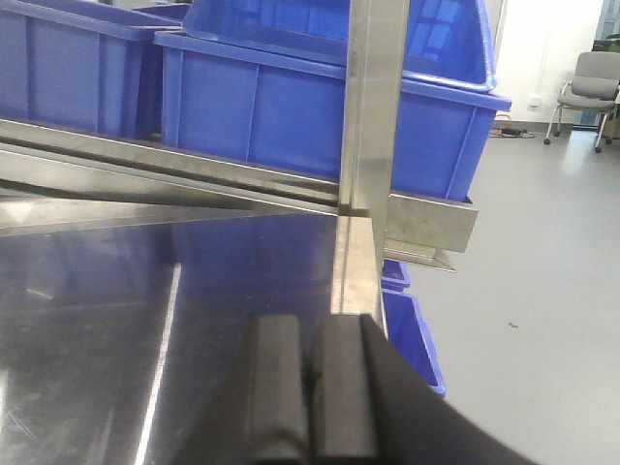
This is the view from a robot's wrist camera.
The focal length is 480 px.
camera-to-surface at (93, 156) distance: 65.1 centimetres.
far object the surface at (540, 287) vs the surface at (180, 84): The surface at (540, 287).
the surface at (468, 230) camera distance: 64.9 centimetres.
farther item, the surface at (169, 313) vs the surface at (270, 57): The surface at (270, 57).
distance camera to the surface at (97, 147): 64.7 centimetres.
